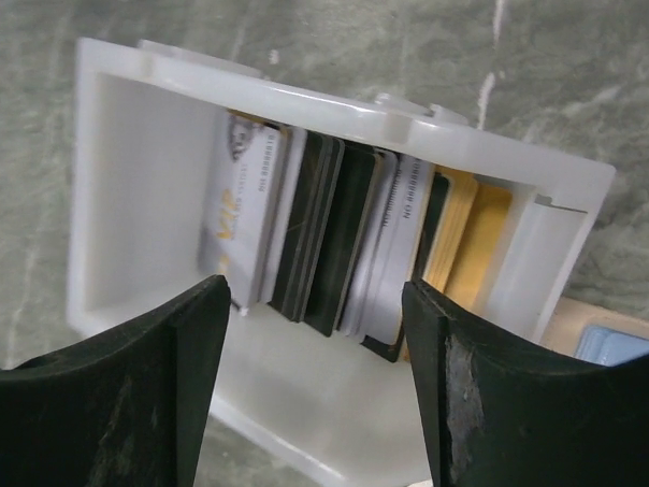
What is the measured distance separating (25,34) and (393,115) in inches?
11.93

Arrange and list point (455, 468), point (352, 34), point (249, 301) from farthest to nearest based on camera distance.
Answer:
1. point (249, 301)
2. point (352, 34)
3. point (455, 468)

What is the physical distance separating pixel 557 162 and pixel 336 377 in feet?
0.371

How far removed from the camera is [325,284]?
0.190 m

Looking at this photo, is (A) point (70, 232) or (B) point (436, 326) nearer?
(B) point (436, 326)

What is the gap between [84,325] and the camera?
18.6 centimetres

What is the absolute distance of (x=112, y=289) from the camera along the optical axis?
193mm

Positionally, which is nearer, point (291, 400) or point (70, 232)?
point (291, 400)

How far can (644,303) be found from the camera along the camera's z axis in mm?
155

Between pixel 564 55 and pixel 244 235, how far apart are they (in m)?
0.151

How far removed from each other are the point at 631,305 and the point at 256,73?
19.0cm

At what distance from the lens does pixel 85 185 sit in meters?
0.175

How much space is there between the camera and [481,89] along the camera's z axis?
165 millimetres

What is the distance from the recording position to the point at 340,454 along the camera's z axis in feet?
0.449

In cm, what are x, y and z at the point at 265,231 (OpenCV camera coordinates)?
(-2.7, -0.6, 19.6)

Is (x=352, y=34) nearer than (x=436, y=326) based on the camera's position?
No

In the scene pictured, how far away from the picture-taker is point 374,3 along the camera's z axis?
177 millimetres

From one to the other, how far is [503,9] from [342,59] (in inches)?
2.69

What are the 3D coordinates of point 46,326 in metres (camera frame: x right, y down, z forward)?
(-0.224, 0.067, 0.342)

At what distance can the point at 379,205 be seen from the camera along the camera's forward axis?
178 mm

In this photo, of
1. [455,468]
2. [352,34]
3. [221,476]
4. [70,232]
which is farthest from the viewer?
[70,232]

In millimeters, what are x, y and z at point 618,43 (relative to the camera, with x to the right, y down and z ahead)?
(103, -70, 143)

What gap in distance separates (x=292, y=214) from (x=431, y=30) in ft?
0.314
